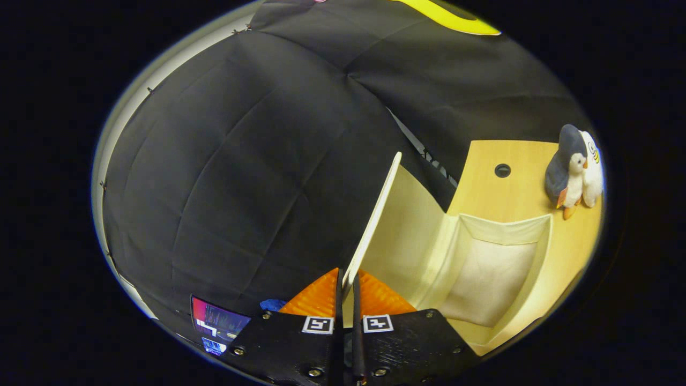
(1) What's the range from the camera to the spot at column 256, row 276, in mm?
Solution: 610 mm.
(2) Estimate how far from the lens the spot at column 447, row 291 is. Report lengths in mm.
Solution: 302 mm.
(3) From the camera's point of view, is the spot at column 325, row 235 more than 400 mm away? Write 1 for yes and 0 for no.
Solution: 1
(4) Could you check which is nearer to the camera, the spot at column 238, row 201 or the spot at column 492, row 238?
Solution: The spot at column 492, row 238.
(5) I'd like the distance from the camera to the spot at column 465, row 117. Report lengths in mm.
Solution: 487 mm.
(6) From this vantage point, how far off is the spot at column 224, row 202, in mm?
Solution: 515 mm.
